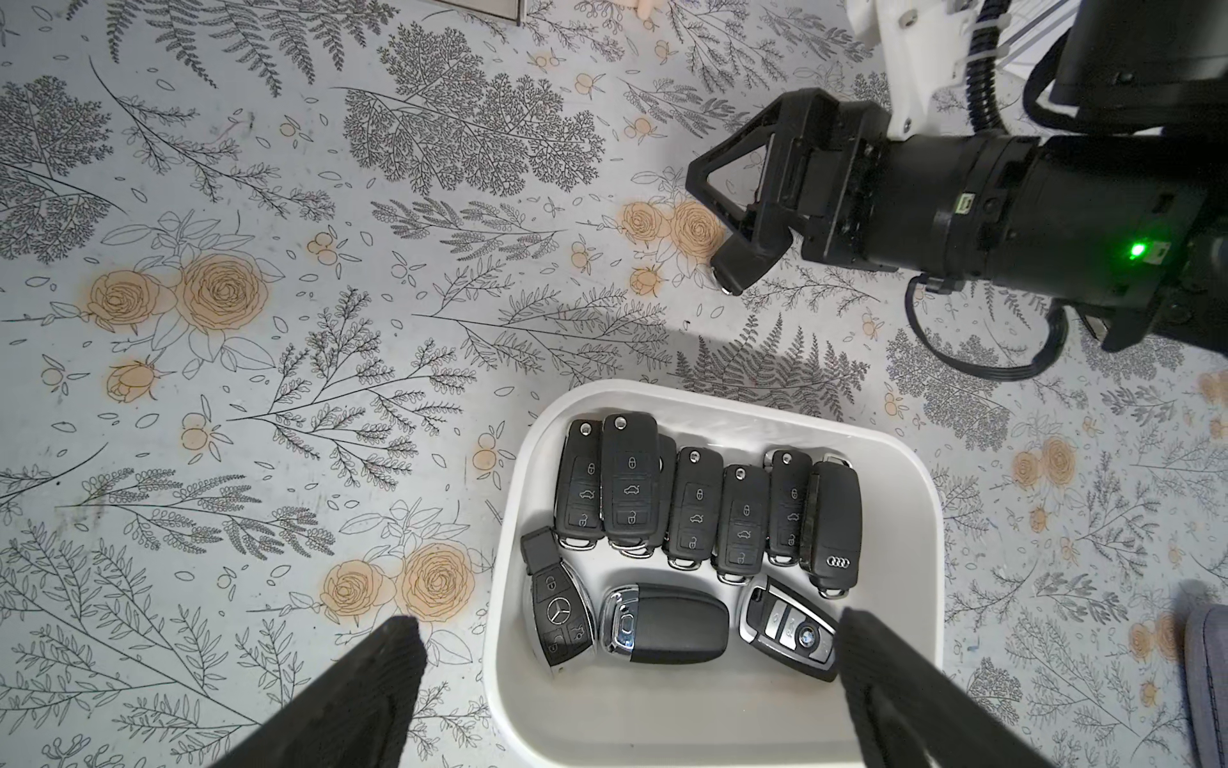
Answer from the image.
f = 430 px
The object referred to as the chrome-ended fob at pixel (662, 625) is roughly 79 mm long.
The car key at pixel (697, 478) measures 31 mm across.
